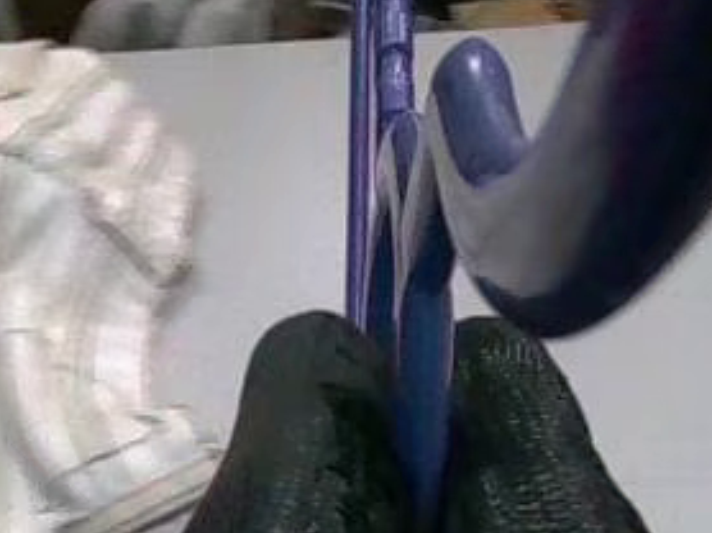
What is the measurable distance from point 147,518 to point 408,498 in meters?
0.243

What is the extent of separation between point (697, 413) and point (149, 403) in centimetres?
20.1

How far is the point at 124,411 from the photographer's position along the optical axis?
339mm

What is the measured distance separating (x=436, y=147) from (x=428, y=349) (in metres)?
0.016

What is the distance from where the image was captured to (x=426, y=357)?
0.242 ft

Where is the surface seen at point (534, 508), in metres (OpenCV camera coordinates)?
(0.011, 0.015, 0.065)

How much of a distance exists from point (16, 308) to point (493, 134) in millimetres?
351

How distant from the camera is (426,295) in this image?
73mm

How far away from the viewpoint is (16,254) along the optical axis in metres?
0.408

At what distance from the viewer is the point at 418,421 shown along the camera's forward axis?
74 mm

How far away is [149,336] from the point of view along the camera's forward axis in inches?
17.29

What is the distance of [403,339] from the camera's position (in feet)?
0.245

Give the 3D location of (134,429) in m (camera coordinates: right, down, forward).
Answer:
(-0.070, 0.051, 0.323)

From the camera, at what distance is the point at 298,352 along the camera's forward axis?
8.3 cm

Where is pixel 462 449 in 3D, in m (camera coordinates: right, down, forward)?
(0.007, 0.013, 0.072)

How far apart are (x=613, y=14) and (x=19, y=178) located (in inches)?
16.05

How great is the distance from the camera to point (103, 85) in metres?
0.568
